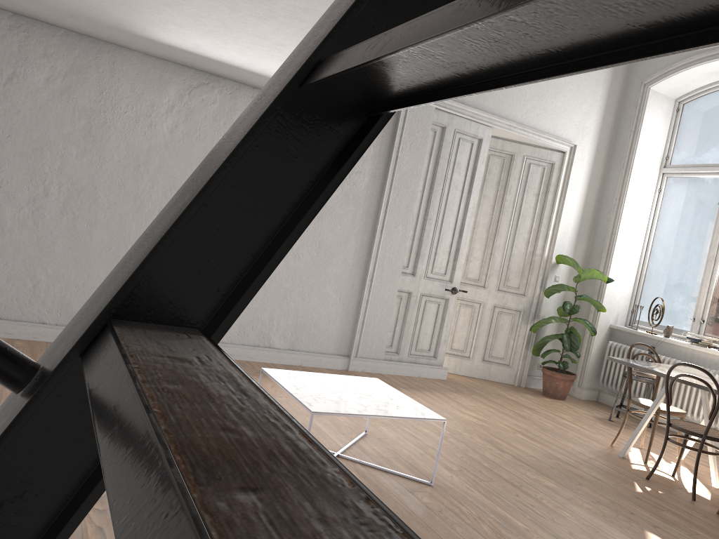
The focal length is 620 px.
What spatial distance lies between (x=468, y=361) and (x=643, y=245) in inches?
101

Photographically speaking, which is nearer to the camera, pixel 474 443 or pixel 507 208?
pixel 474 443

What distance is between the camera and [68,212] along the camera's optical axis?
16.5 feet

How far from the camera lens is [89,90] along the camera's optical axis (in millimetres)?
4976

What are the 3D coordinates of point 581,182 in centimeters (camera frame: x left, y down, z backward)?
(-265, -110, -744)

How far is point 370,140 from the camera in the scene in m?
0.48

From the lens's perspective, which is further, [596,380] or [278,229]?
[596,380]

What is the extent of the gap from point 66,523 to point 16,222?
202 inches

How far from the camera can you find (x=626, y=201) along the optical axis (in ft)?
24.0

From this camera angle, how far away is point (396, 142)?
6.25 meters

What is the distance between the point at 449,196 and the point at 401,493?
3963 millimetres

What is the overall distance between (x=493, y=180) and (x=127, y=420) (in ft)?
23.9

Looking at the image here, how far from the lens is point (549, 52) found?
31 centimetres

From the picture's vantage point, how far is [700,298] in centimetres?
679

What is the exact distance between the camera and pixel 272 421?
0.28m

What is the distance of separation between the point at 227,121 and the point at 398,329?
2739mm

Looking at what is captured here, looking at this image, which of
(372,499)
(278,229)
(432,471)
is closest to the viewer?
(372,499)

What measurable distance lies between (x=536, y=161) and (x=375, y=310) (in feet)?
8.85

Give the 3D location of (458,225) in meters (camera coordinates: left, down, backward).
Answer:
(-1.08, -0.54, -6.79)

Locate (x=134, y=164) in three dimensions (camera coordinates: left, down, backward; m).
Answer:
(1.88, -0.92, -5.20)

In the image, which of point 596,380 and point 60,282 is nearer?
point 60,282

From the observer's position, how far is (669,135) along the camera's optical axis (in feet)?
24.4

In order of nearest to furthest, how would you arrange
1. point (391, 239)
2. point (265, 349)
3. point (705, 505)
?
1. point (705, 505)
2. point (265, 349)
3. point (391, 239)
